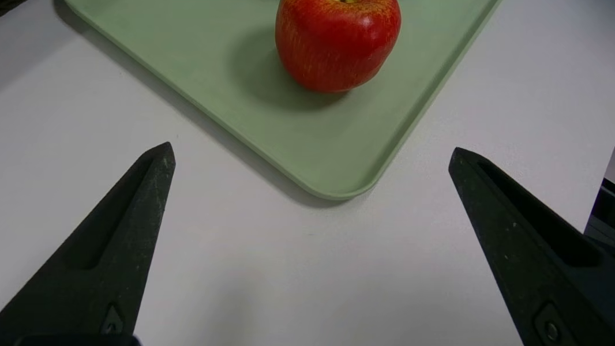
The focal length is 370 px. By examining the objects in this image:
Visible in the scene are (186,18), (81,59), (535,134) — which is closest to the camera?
(81,59)

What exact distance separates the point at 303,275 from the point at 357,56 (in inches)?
5.23

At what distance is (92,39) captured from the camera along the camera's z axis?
25.0cm

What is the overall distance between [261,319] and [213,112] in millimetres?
129

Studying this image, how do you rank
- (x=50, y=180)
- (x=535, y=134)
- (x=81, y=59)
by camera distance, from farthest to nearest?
(x=535, y=134), (x=81, y=59), (x=50, y=180)

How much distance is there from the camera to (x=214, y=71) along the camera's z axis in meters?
0.257

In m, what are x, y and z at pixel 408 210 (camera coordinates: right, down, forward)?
(0.066, 0.025, 0.252)

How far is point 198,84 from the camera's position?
0.251 meters

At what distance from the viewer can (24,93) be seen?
22.4 cm

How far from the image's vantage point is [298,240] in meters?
0.228

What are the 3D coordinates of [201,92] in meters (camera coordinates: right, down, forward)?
(-0.073, -0.055, 0.249)

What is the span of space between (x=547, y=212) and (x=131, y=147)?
0.712ft

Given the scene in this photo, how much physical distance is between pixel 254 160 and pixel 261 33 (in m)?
0.105

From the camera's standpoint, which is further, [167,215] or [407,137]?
[407,137]

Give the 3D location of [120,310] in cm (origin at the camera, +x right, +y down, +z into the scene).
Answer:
(-4.1, 3.0, 7.9)

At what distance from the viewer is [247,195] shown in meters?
0.232

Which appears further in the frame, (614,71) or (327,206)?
(614,71)

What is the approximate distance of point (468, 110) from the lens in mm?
297

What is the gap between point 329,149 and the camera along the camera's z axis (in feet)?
0.832

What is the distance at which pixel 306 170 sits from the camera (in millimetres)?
243

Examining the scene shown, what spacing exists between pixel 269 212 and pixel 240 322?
2.57 inches

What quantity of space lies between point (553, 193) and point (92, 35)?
0.353 meters

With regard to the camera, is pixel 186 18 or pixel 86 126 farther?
pixel 186 18
